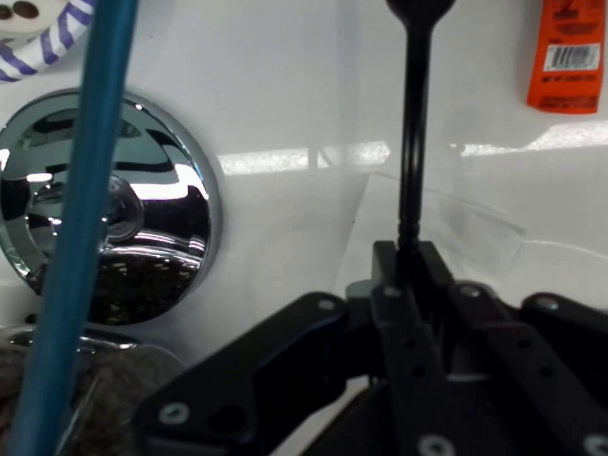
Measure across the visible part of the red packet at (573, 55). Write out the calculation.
Actual size ≈ 2.9 cm
Edges: (536, 50), (603, 60)
Size in the image = √((603 - 536)² + (60 - 50)²) = 68 px
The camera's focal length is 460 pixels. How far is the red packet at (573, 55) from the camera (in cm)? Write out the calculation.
Depth = focal length · actual size / size in the image = 460 · 2.9 / 68 = 19.6 cm
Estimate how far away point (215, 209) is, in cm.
24.5
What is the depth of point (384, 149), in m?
0.231
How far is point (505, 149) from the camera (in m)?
0.223
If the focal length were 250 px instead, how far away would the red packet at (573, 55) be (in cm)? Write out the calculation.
Depth = focal length · actual size / size in the image = 250 · 2.9 / 68 = 10.7 cm
